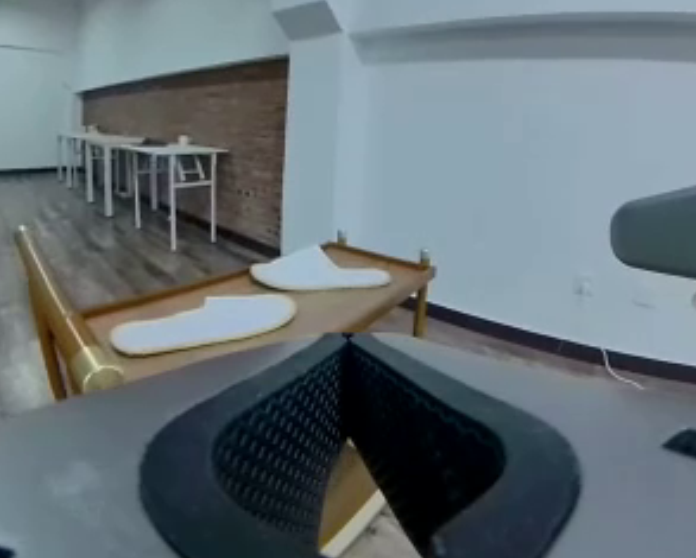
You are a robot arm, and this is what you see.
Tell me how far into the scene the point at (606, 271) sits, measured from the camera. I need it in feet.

4.6

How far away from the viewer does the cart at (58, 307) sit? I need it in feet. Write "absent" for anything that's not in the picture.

0.9

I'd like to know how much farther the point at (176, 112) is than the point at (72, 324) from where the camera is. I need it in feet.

8.8

